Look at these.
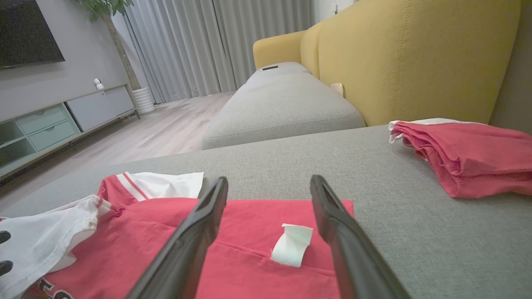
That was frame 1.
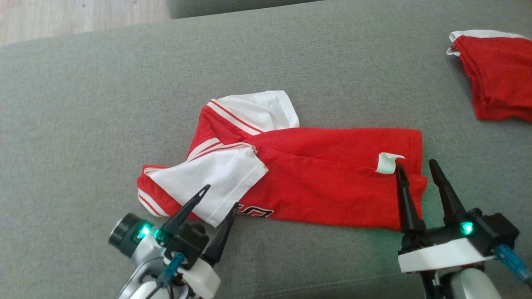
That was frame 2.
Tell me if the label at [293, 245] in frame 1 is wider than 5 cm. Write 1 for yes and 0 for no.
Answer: 0
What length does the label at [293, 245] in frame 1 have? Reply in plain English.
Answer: Tip to tip, the label at [293, 245] in frame 1 measures about 3.3 cm.
